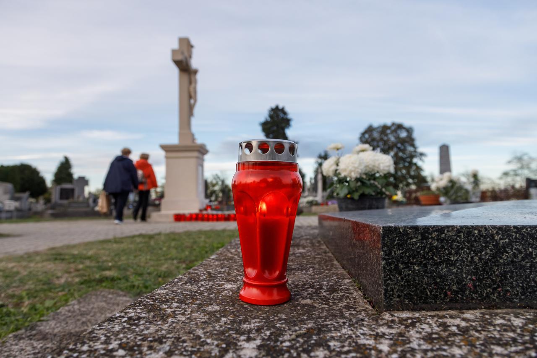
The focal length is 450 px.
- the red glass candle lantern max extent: 222 mm.
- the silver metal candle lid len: 77 mm.
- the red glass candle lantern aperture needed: 78 mm.
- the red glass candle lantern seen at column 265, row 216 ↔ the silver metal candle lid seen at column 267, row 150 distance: 89 mm.
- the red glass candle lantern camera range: 605 mm.
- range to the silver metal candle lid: 607 mm.
